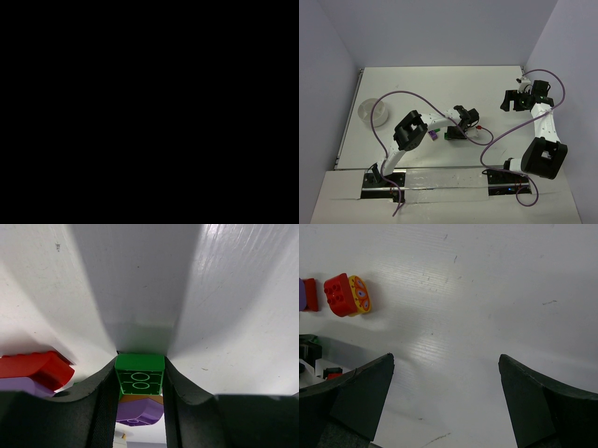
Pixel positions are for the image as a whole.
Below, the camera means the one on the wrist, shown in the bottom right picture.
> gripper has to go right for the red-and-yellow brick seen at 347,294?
No.
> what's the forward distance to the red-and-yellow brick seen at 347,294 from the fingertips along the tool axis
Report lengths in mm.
About 141 millimetres.
